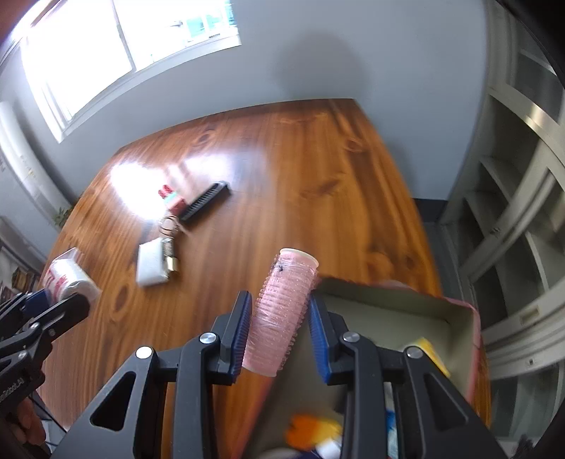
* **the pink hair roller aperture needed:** 2.7 cm.
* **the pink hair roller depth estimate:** 10.6 cm.
